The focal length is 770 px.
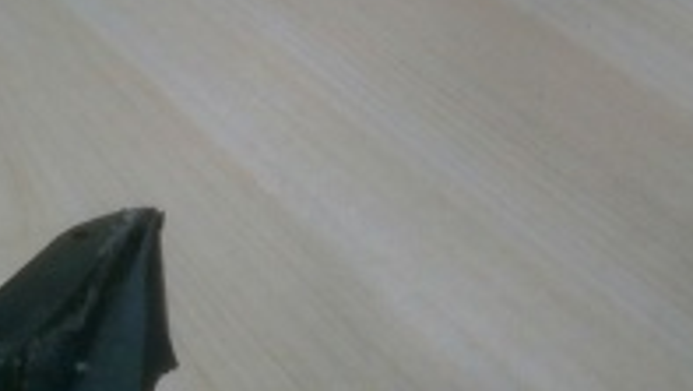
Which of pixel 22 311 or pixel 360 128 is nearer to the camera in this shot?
pixel 22 311

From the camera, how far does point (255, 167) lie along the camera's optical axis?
0.571ft

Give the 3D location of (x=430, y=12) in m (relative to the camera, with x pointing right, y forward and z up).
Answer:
(0.022, 0.195, 0.047)

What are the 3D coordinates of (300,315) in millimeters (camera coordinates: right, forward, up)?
(-9, 153, -24)

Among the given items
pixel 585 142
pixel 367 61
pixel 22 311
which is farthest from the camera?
pixel 367 61

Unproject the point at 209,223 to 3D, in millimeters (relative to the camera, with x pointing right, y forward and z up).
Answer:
(-29, 167, -6)

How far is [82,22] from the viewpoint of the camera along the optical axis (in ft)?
0.68

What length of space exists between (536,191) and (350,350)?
0.05 m

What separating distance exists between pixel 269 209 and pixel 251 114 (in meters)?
0.03

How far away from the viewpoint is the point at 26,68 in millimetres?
199

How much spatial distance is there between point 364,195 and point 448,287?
0.03 meters

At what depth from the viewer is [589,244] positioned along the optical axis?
154mm

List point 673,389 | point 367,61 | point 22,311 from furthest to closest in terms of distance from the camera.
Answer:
point 367,61 > point 673,389 > point 22,311

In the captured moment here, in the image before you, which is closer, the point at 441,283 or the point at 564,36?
the point at 441,283

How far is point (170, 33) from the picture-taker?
0.20 meters

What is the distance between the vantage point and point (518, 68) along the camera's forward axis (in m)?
0.18

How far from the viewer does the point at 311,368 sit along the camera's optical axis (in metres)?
0.15

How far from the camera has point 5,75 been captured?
199 mm

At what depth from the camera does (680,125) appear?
0.550 ft

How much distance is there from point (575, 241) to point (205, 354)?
0.08 meters

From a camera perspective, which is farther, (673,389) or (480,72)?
(480,72)

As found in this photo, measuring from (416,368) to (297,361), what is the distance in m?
0.02

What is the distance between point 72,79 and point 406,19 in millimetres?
86
